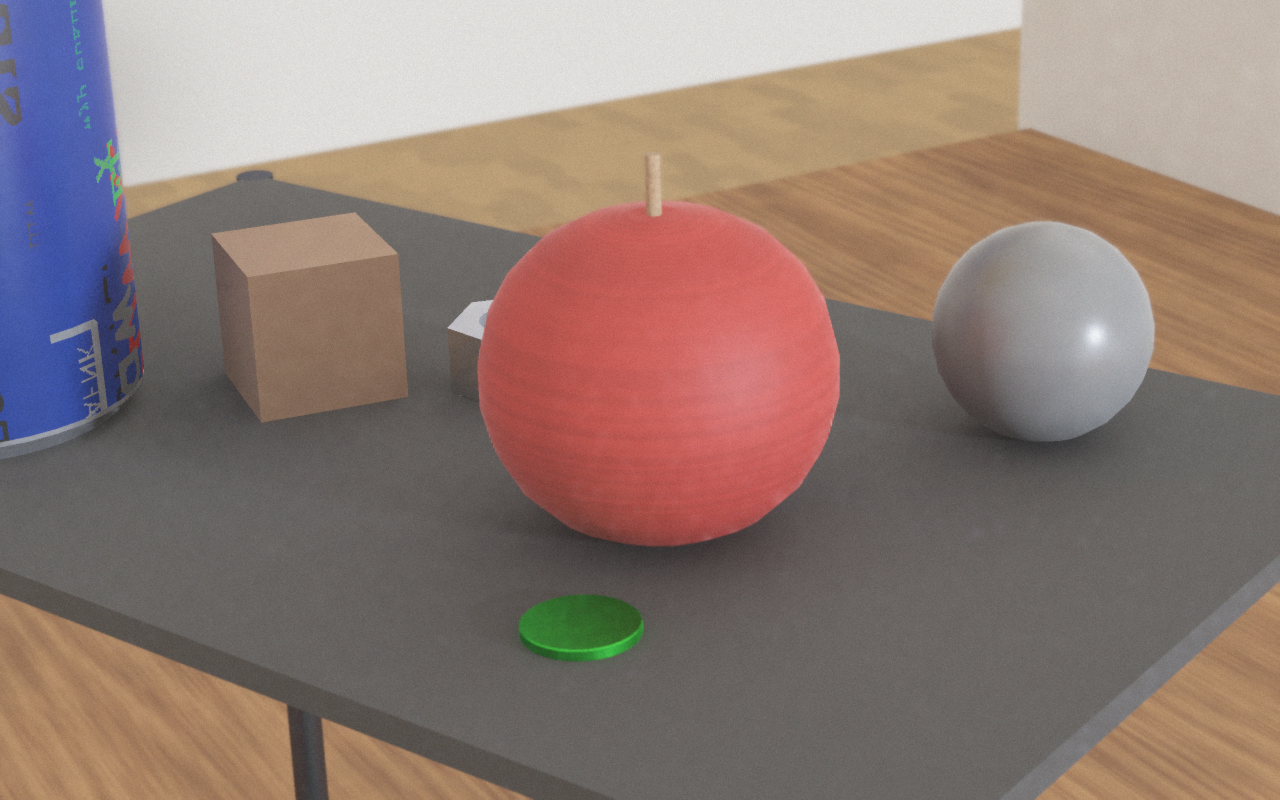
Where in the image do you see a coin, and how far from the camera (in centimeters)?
(580, 627), 38.0 centimeters

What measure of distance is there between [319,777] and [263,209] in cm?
17.6

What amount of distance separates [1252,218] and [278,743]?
2.394 ft

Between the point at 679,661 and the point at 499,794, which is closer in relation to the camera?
the point at 679,661

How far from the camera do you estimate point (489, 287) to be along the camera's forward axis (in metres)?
0.54

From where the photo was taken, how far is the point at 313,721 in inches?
26.63

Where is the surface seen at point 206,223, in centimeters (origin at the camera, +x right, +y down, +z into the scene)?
(-10.4, -4.2, 58.5)

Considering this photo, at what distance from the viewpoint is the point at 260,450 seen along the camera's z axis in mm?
454

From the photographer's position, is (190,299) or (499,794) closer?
(190,299)

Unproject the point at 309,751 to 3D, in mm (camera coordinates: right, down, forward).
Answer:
(-92, 97, 679)

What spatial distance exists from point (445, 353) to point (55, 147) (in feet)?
0.31

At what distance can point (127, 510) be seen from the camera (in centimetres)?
43.1

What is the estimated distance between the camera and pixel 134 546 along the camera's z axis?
1.368 ft

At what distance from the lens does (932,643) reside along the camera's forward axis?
376 mm

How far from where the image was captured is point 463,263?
21.71 inches

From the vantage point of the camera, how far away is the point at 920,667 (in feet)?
1.21

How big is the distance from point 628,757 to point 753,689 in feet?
0.09

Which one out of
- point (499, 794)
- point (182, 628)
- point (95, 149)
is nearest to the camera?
point (182, 628)
